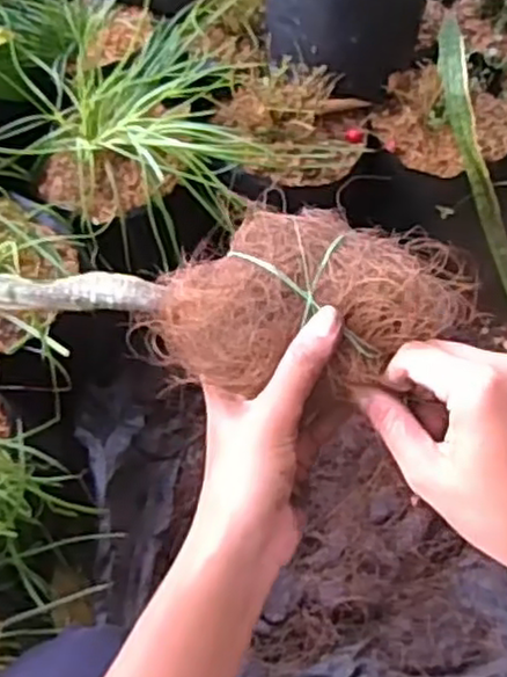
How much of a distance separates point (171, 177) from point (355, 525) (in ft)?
1.18

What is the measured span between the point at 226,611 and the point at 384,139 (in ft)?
1.68

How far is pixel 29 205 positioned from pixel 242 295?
16.12 inches

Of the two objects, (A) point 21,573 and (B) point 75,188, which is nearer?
(A) point 21,573

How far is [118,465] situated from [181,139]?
0.29 metres

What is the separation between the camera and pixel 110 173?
72.5cm

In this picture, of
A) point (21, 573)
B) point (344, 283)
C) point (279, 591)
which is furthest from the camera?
point (279, 591)

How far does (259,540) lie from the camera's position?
0.35 metres

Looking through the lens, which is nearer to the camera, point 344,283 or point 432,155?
point 344,283

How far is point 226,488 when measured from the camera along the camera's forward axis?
1.180 feet

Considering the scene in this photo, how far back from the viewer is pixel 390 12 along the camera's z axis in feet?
2.25

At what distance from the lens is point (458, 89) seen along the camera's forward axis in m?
0.68

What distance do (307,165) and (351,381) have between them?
1.312 feet

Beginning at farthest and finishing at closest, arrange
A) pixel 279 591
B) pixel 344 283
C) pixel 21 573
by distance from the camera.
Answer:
pixel 279 591, pixel 21 573, pixel 344 283

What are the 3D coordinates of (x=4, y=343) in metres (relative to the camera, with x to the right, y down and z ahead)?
(-0.200, 0.001, 0.671)

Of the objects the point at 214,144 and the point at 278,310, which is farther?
the point at 214,144

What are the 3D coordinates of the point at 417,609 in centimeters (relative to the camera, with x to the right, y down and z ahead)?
(14.5, 23.4, 71.2)

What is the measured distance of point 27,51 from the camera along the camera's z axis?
2.454 ft

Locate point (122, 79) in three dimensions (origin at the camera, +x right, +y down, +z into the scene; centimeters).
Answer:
(-12.1, -24.2, 73.5)

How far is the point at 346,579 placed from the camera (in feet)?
2.36

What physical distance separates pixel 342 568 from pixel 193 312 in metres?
0.43

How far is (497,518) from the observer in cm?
32.6

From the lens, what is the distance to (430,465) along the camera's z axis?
0.34 metres
